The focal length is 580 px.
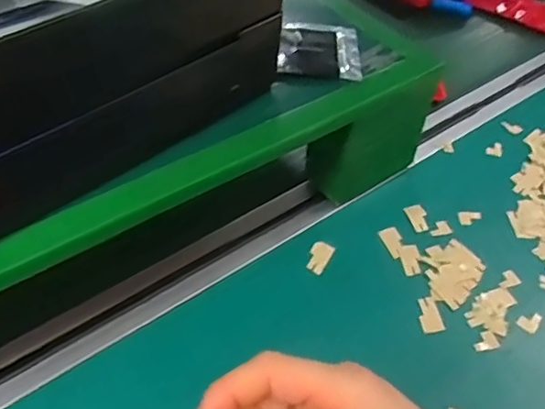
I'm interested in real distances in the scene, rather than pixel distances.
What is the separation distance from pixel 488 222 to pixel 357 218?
0.112 m

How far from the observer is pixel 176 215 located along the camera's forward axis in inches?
24.33

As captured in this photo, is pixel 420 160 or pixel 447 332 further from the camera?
pixel 420 160

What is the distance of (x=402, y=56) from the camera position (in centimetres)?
43.5

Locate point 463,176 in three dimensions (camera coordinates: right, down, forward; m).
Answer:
(0.167, -0.024, 0.506)

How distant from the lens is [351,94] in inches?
16.19

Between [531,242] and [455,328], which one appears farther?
[531,242]

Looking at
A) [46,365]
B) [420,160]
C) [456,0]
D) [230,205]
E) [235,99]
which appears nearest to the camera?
[235,99]

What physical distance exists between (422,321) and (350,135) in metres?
0.143

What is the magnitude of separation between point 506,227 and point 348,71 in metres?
0.188

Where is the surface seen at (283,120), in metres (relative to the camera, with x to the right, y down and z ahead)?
(0.007, -0.055, 0.384)

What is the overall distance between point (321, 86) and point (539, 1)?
0.479 m

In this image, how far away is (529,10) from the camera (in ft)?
2.350

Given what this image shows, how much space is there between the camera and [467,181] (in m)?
0.503

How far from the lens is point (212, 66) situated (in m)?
0.374

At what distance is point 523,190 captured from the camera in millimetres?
503

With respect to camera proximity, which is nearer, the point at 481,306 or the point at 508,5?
the point at 481,306

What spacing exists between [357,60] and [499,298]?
0.204m

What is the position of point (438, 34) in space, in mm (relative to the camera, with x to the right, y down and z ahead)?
(202, -207, 708)

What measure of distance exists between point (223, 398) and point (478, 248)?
29.1 cm

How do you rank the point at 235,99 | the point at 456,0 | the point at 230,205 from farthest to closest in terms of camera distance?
the point at 456,0 > the point at 230,205 > the point at 235,99

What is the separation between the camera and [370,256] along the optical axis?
1.461 feet

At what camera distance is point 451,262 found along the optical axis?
0.443m
